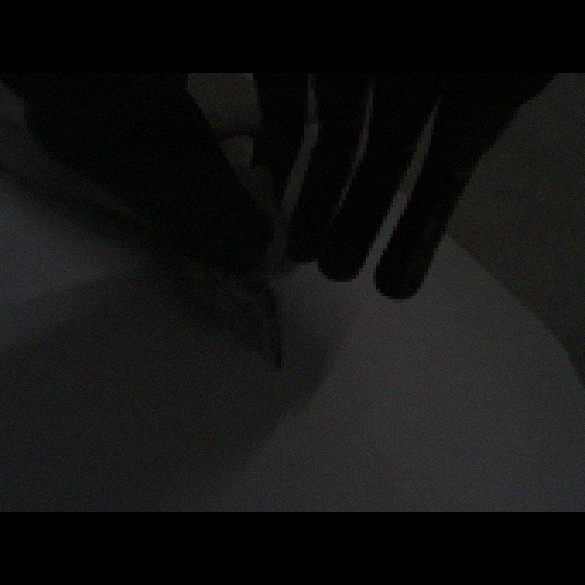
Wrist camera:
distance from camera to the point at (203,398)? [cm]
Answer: 13.1 cm
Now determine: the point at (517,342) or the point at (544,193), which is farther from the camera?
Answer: the point at (544,193)
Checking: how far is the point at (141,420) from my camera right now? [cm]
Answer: 11.3 cm
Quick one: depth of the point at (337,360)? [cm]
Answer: 19.2 cm
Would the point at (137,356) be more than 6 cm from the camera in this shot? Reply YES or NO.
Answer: YES
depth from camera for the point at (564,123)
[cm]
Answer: 50.6 cm
